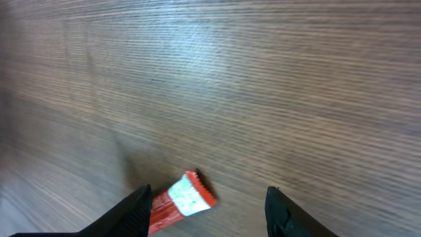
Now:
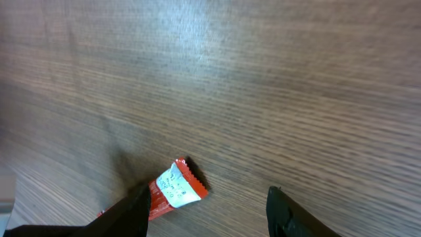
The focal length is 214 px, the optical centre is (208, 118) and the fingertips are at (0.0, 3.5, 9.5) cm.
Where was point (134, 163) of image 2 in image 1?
[146, 174]
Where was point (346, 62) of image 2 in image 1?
[337, 86]
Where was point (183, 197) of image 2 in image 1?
[194, 206]
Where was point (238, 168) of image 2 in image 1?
[243, 179]
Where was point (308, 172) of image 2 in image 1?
[307, 183]
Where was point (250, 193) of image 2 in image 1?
[255, 202]
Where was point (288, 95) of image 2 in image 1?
[287, 114]
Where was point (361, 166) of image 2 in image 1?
[353, 177]
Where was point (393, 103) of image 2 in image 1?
[378, 122]
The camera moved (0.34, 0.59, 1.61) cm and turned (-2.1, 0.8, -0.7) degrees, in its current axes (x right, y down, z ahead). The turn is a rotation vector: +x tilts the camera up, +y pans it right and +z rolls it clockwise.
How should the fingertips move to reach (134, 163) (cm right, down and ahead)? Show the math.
Same point in image 1: (146, 174)
Lens distortion: small
With the camera's turn undone = (146, 174) rotated by (2.1, -0.8, 0.7) degrees = (143, 165)
Shift in x = 143 - 134 = 9 px, too small to triangulate
Depth by eye ~ 19.1 cm
Right of the camera = (x - centre x) * depth / focal length = (134 - 208) * 19.1 / 214 = -6.6 cm
Down from the camera = (y - centre y) * depth / focal length = (163 - 118) * 19.1 / 214 = 4.0 cm
Offset = (right, down, depth) - fingertips = (-6.6, 4.0, 19.1) - (0.0, 3.5, 9.5) = (-6.6, 0.5, 9.6) cm
Is that point where the fingertips would close? no
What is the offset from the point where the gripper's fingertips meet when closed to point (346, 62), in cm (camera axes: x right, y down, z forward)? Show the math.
Same point in image 1: (337, 86)
Lens distortion: small
With the camera's turn undone = (337, 86) rotated by (2.1, -0.8, 0.7) degrees = (334, 80)
Shift in y = 80 - 62 = 18 px
Pixels from centre = 80 - 118 = -38 px
Depth = (focal length * move down - pixels from centre * move ahead) / shift = (214 * 0.59 - (-38) * 1.61) / 18 = (126.26 - (-61.18)) / 18 = 187.44 / 18 = 10.4 cm
Right of the camera = (x - centre x) * depth / focal length = (346 - 208) * 10.4 / 214 = 6.7 cm
Down from the camera = (y - centre y) * depth / focal length = (62 - 118) * 10.4 / 214 = -2.7 cm
Offset = (right, down, depth) - fingertips = (6.7, -2.7, 10.4) - (0.0, 3.5, 9.5) = (6.7, -6.2, 0.9) cm
Is that point where the fingertips would close? no
